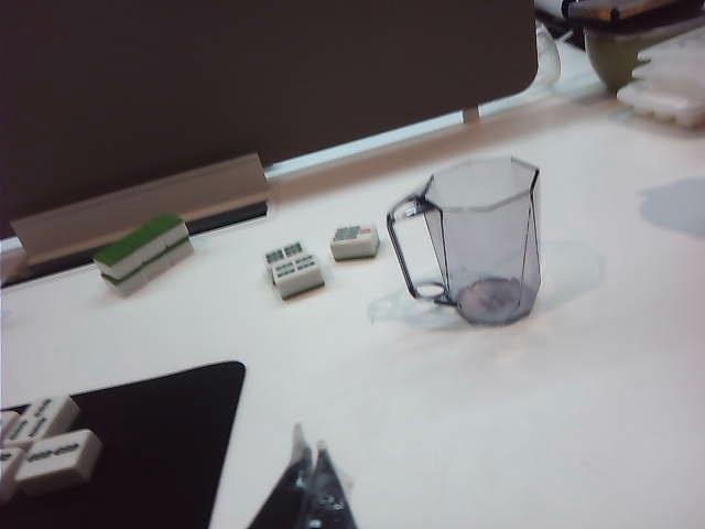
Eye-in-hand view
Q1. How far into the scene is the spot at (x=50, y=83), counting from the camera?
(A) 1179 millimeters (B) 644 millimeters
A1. B

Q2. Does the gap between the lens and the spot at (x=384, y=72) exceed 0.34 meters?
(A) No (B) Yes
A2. B

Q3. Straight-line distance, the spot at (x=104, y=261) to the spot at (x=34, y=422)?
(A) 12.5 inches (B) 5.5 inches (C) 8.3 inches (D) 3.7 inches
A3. C

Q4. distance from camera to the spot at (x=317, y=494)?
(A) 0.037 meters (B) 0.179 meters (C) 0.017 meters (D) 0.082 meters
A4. D

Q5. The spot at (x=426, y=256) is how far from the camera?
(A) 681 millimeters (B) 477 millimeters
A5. B

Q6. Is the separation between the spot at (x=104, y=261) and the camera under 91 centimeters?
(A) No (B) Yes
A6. B

